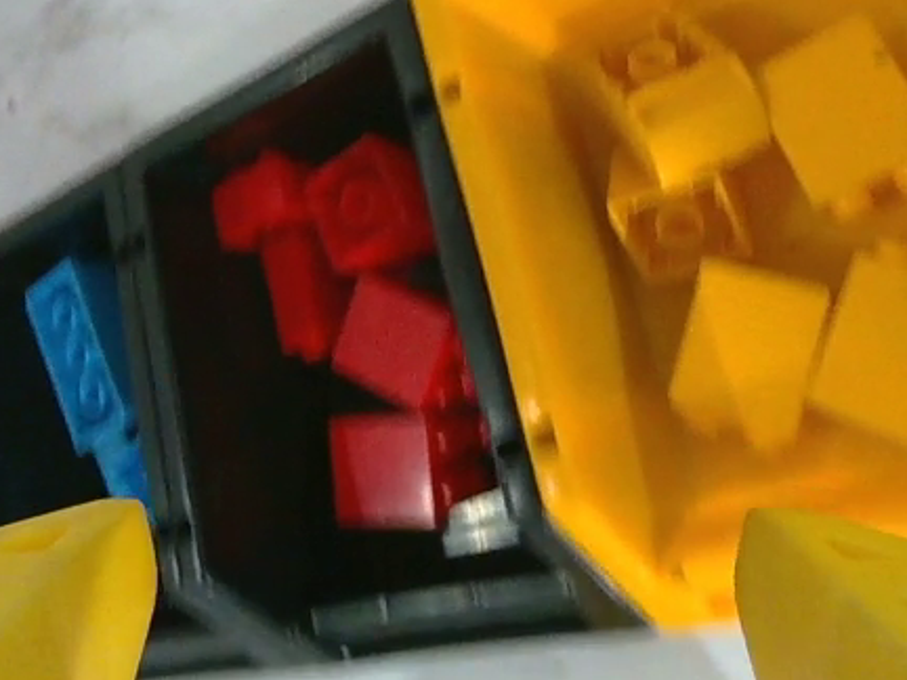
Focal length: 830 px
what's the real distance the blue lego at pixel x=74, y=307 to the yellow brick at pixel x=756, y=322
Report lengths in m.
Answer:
0.244
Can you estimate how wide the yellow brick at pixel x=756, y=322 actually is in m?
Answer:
0.031
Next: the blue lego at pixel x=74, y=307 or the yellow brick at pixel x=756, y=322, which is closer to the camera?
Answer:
yellow brick
